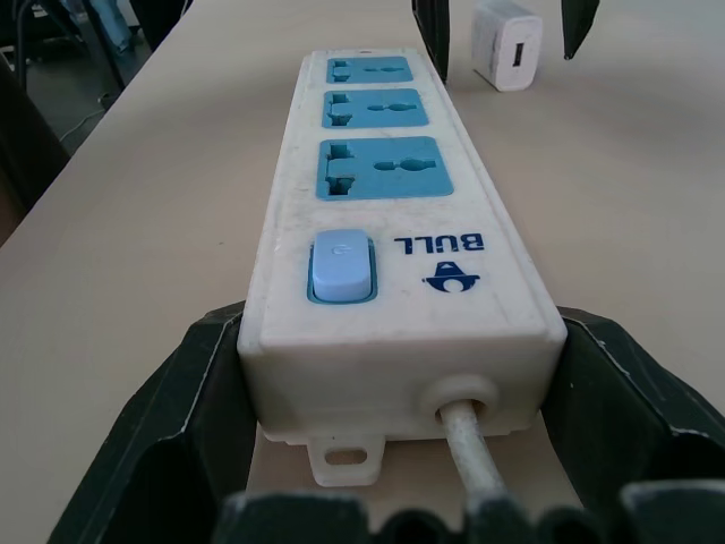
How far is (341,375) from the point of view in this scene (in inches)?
2.96

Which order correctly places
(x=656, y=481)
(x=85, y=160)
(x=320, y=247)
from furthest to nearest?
(x=85, y=160) → (x=320, y=247) → (x=656, y=481)

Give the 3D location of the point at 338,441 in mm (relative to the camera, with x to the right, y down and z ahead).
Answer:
(-4, 33, 86)

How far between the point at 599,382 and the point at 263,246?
0.065 metres

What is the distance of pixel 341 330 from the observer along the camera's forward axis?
0.073 metres

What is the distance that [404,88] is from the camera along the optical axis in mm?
160

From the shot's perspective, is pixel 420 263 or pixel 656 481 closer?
pixel 656 481

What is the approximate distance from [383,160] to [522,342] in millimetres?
65

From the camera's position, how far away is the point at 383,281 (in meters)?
0.082

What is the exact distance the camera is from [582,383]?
71 millimetres

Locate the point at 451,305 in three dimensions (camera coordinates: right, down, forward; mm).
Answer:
(16, 6, 77)

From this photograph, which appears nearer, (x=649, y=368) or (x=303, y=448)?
(x=649, y=368)

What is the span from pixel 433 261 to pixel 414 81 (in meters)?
0.108

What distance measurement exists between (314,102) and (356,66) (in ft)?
0.135

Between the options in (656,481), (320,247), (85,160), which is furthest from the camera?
(85,160)

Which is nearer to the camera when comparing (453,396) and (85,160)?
(453,396)

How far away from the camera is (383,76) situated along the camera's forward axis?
173mm

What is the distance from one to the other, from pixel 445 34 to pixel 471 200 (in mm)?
149

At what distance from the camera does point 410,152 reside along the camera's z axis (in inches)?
4.79

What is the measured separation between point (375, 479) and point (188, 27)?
451 mm

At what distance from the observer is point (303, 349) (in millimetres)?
72

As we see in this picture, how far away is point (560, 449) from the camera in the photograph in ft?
0.255

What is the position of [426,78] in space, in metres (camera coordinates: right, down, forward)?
(0.027, -0.074, 0.170)
